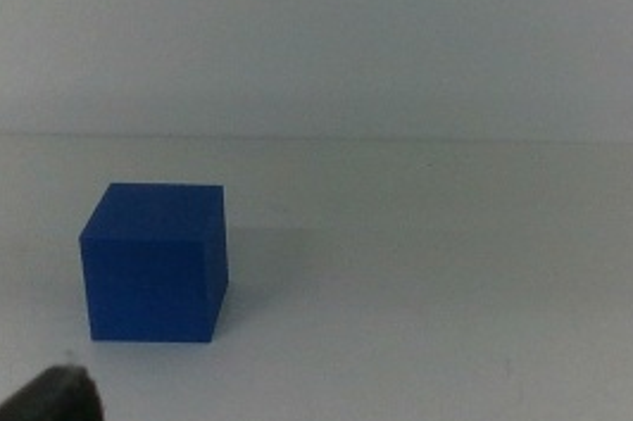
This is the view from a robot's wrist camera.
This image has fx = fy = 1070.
Teleop here, how wide is the blue cube so I can set the jaws?
Answer:
6 cm.
In this picture, how far from the camera is the blue cube?
Answer:
44 cm.
